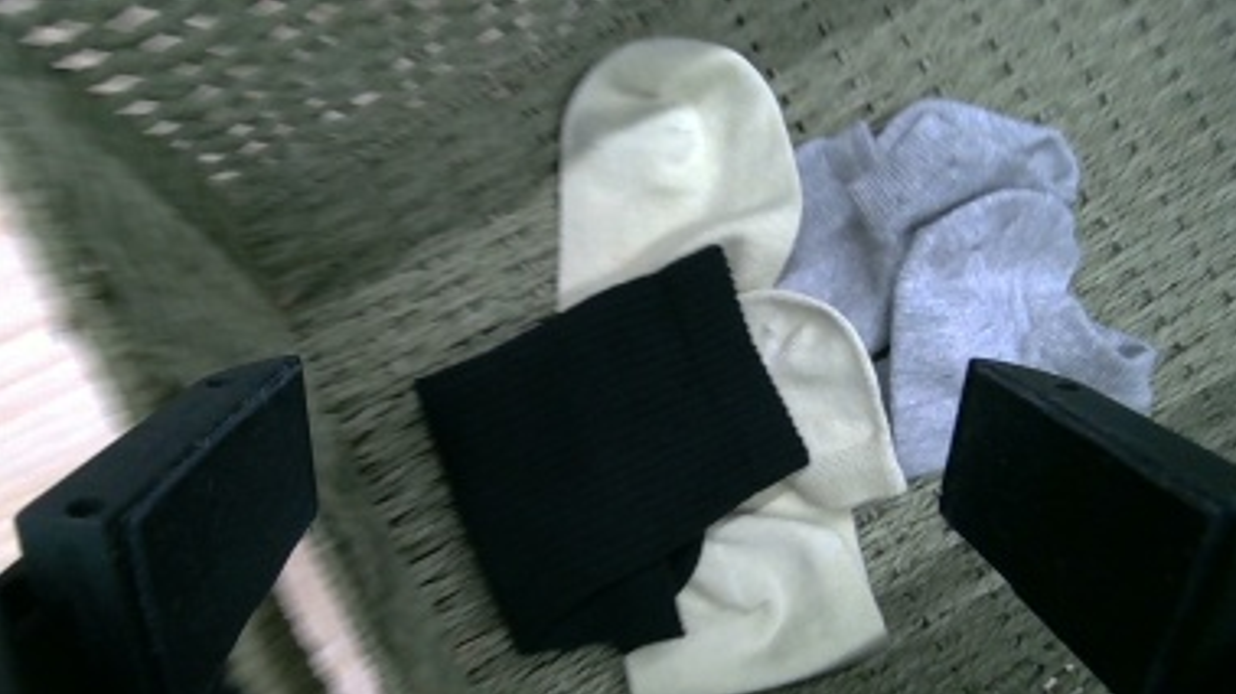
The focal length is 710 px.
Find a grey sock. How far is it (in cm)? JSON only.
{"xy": [957, 151], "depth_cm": 18.5}
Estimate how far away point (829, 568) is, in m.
0.211
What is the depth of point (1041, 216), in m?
0.203
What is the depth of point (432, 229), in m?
0.230
